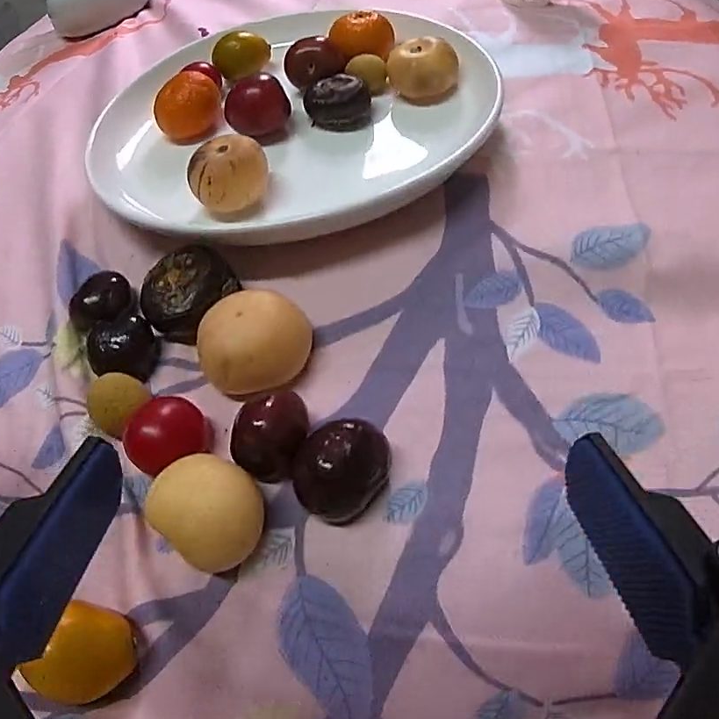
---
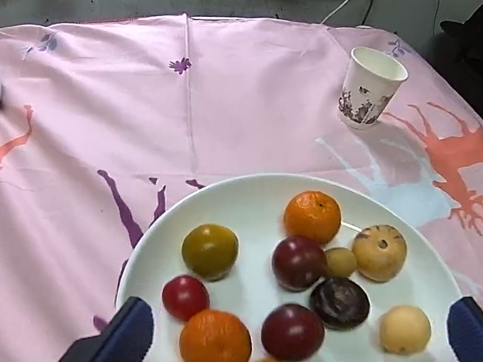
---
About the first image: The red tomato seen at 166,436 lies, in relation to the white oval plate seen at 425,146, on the left side of it in the image.
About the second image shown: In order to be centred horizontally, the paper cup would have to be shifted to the left.
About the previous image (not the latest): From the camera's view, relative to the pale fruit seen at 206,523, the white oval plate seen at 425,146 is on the right.
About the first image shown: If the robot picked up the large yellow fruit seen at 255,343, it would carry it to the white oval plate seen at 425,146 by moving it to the right in the frame.
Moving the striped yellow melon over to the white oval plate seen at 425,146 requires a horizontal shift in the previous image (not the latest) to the right.
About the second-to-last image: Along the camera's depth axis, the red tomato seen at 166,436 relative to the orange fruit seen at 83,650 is farther.
